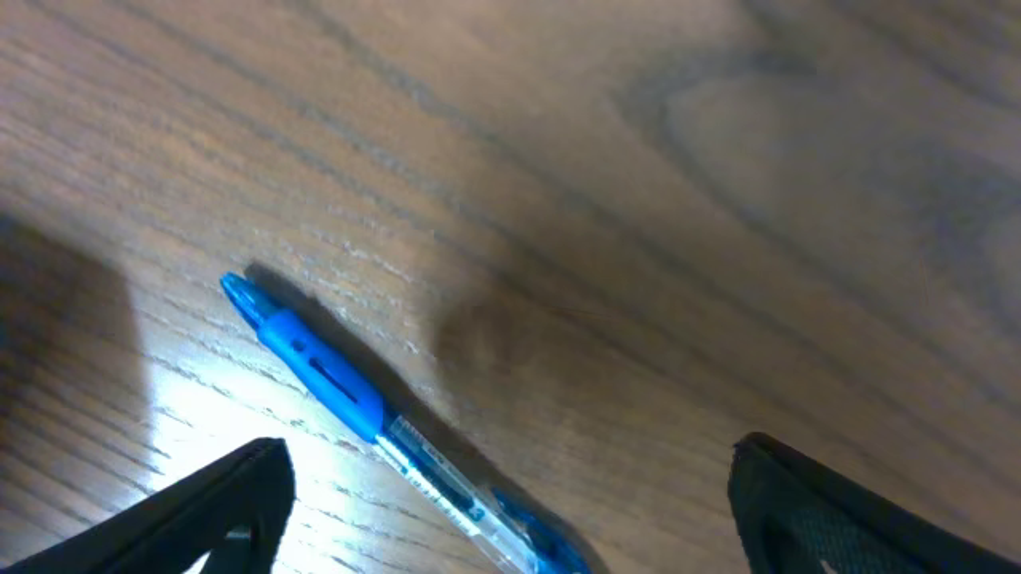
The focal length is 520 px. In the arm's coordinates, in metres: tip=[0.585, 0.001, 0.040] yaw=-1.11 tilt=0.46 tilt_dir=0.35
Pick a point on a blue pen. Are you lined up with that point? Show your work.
Blue pen: at (522, 544)
Going straight down, the gripper lands at: (496, 416)
Error right in the image ~ 0.006 m
Error up in the image ~ -0.032 m
Image right, in the arm's axes = (cos(yaw), sin(yaw)) = (cos(-1.11), sin(-1.11)) = (0.445, -0.896)
Image up, in the arm's axes = (-sin(yaw), cos(yaw)) = (0.896, 0.445)
Move = error right * image right + error up * image up = 0.006 * (0.445, -0.896) + (-0.032) * (0.896, 0.445) = (-0.026, -0.020) m
New position = tip + move = (0.585, 0.001) + (-0.026, -0.020) = (0.559, -0.019) m
Length of the move = sqrt((-0.026)**2 + (-0.020)**2) = 0.033 m
Lined up (within 0.02 m)? 0.033 >= 0.02, so no
